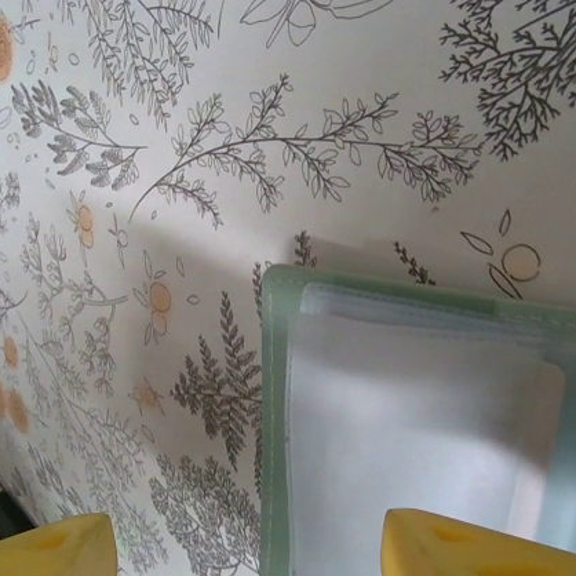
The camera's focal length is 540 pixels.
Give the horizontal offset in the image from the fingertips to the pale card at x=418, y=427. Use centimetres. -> right: 3.7
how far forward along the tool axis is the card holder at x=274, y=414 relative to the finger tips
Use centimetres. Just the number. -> 5.9
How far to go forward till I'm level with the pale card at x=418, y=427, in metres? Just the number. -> 0.027
